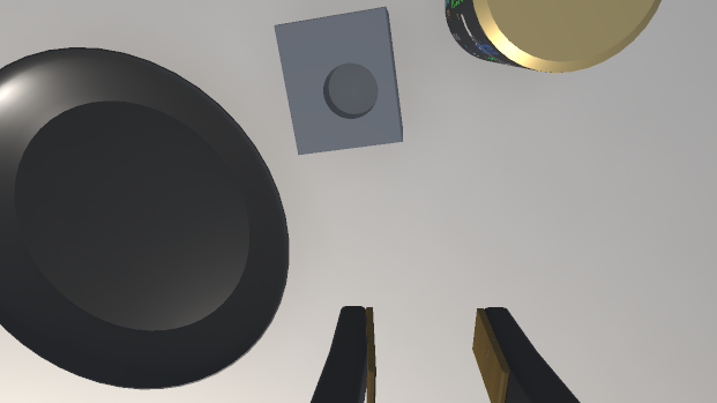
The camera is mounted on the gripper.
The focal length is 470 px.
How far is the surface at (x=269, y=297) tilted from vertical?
51°
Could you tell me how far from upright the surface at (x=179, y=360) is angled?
56°
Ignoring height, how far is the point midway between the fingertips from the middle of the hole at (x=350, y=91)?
5.7 cm
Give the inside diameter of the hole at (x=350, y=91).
3.0 cm
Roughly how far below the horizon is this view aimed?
70°
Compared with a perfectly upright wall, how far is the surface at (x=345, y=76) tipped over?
90°
